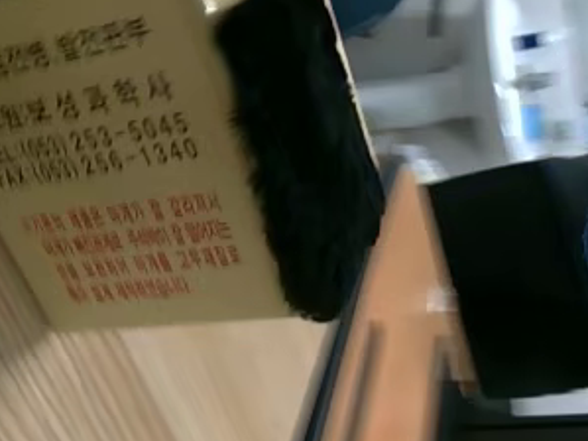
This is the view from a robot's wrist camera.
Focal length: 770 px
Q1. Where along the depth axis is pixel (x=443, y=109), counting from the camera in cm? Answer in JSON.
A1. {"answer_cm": 272.4}

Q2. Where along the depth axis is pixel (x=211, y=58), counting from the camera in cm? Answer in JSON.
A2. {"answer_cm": 20.3}

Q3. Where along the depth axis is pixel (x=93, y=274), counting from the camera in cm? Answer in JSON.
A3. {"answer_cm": 26.2}

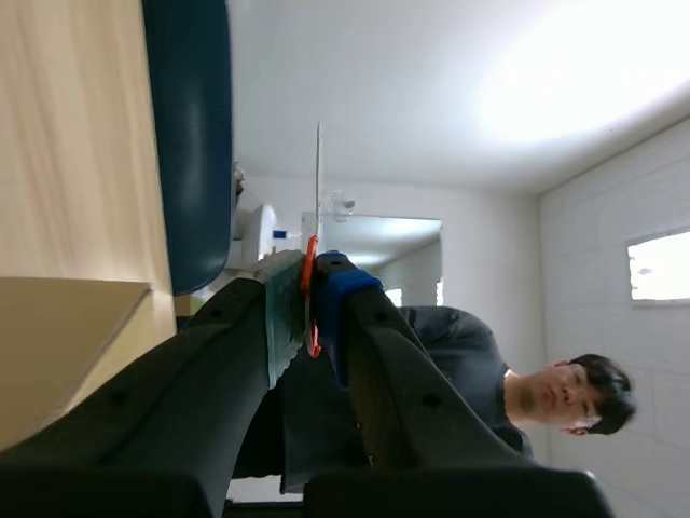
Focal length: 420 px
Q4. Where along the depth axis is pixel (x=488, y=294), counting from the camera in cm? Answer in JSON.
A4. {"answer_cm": 288.7}

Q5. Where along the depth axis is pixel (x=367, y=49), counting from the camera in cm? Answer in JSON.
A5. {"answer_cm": 158.2}

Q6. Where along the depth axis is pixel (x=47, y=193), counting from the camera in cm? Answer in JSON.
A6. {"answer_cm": 28.8}

